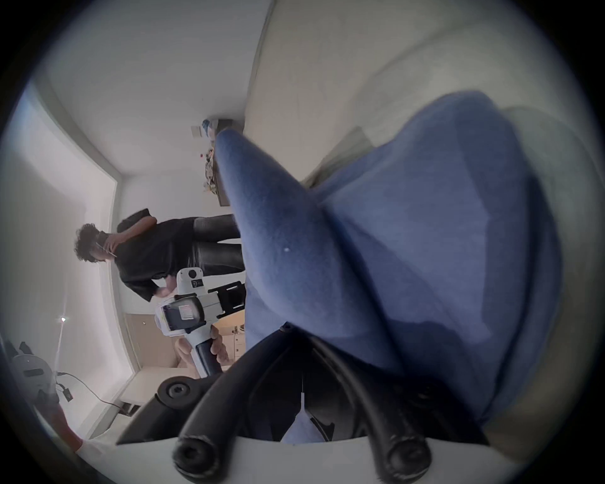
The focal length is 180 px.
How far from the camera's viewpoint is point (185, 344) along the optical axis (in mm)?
229

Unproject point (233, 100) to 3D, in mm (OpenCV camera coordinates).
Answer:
(-590, -1207, 1138)

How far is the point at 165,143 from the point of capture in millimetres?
1360

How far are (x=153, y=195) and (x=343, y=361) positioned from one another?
2.653 meters

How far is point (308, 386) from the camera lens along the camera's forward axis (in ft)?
0.246

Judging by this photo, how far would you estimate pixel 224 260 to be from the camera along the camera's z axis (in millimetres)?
900

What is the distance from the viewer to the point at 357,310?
78 mm

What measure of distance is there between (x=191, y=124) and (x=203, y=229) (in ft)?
4.081

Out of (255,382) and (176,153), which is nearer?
(255,382)

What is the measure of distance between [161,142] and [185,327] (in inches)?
83.77

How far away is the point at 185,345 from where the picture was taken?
0.228 m

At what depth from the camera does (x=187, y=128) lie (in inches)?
50.85

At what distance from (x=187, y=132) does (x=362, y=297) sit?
81.81 inches

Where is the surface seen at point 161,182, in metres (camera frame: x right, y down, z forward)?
(-1.829, -0.779, 1.766)

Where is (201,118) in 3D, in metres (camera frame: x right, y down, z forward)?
(-0.942, -1.156, 1.231)

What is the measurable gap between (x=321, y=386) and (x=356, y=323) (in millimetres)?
38

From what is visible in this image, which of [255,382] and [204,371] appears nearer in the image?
[255,382]

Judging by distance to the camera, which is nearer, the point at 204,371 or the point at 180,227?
the point at 204,371

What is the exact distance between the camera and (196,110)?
110.7 cm

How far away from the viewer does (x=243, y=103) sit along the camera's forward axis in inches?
47.40

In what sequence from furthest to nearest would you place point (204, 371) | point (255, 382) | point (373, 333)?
point (204, 371) > point (373, 333) > point (255, 382)

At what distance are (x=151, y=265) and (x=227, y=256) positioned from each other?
435 mm

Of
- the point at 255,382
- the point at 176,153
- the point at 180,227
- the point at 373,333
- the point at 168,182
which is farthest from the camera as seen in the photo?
the point at 168,182
